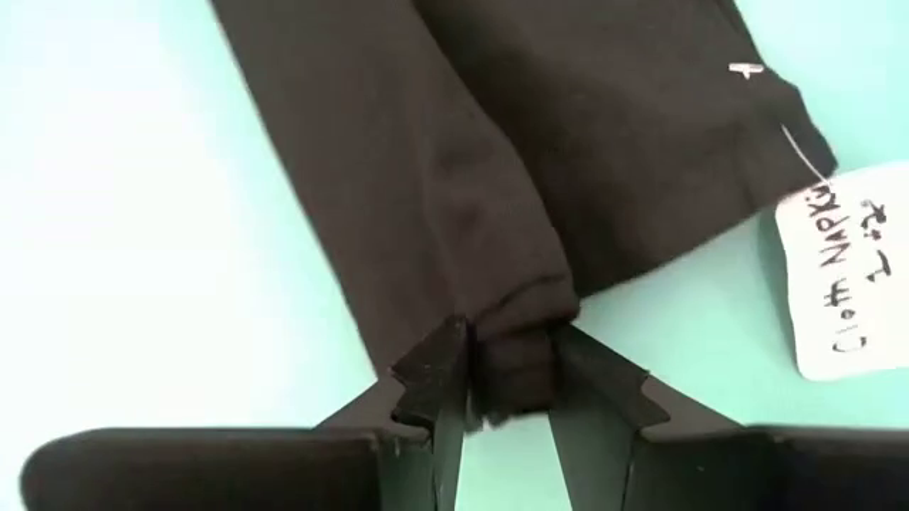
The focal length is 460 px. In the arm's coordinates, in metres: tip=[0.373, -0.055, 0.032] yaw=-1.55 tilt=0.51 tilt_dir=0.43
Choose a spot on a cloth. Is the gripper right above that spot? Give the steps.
Cloth: pixel (529, 142)
Going straight down, the gripper lands at: (501, 336)
Offset right in the picture: about 0.005 m
Offset up in the picture: about 0.057 m
Picture right, in the arm's axes = (cos(yaw), sin(yaw)) = (cos(-1.55), sin(-1.55)) = (0.021, -1.000)
Picture up, in the arm's axes = (-sin(yaw), cos(yaw)) = (1.000, 0.021)
Move = offset right * picture right + offset up * picture up = 0.005 * (0.021, -1.000) + 0.057 * (1.000, 0.021) = (0.057, -0.004) m
Goal = tip + move = (0.373, -0.055) + (0.057, -0.004) = (0.430, -0.059) m
Distance to move = sqrt(0.057^2 + (-0.004)^2) = 0.057 m
Lined up (within 0.02 m)? 0.057 >= 0.02, so no
